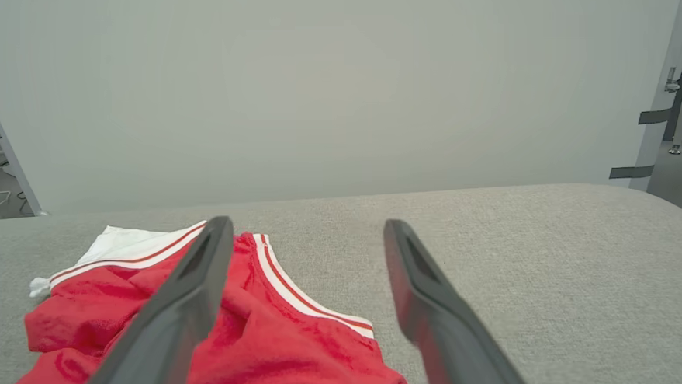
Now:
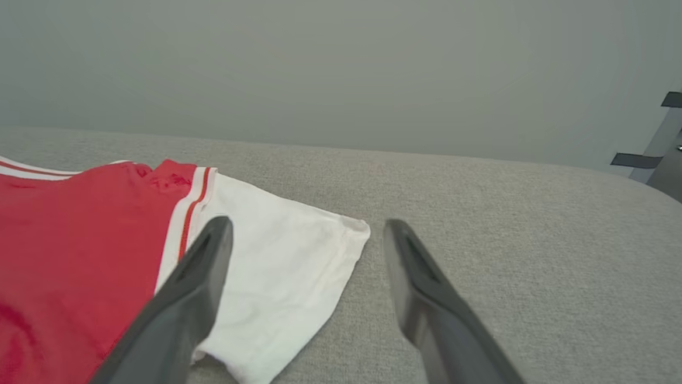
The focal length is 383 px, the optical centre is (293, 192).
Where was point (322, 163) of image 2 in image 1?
[368, 205]
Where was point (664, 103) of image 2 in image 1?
[640, 121]
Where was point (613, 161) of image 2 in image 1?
[610, 175]
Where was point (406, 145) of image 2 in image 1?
[430, 186]
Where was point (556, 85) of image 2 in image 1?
[545, 120]
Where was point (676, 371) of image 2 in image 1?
[647, 305]
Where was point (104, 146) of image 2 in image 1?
[202, 214]
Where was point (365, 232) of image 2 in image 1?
hidden
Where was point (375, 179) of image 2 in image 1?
[411, 211]
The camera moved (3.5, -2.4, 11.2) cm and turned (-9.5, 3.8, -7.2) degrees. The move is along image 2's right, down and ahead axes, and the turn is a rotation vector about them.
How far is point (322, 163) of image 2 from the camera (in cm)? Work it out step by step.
Match in image 1: (368, 205)
Lens distortion: small
With the camera's turn undone = (368, 205) rotated by (9.5, -3.8, 7.2) degrees = (344, 149)
Shift in x = 344 - 322 = 22 px
Pixels from centre = 344 - 293 = 51 px
Depth = (focal length * move right - pixels from centre * move ahead) / shift = (383 * 3.5 - 51 * 11.2) / 22 = (1340.5 - 571.2) / 22 = 769.3 / 22 = 35.0 cm
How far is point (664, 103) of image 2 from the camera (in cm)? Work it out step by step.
Match in image 1: (640, 121)
Lens distortion: too large to triangulate
Estimated depth ≈ 47.0 cm
